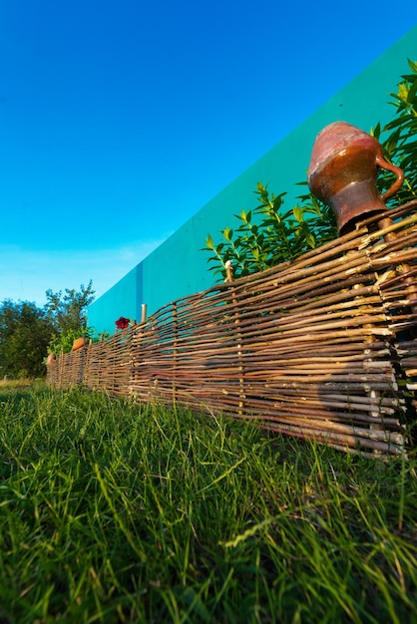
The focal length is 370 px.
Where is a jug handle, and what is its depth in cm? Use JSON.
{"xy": [394, 170], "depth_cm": 94.2}
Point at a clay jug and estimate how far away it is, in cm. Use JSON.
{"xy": [349, 173], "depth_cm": 95.8}
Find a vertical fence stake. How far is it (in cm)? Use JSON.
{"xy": [238, 334], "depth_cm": 131.7}
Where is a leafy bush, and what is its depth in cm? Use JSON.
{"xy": [271, 234], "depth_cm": 143.4}
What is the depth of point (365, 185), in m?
0.94
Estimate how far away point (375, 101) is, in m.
1.85
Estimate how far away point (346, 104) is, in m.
2.02
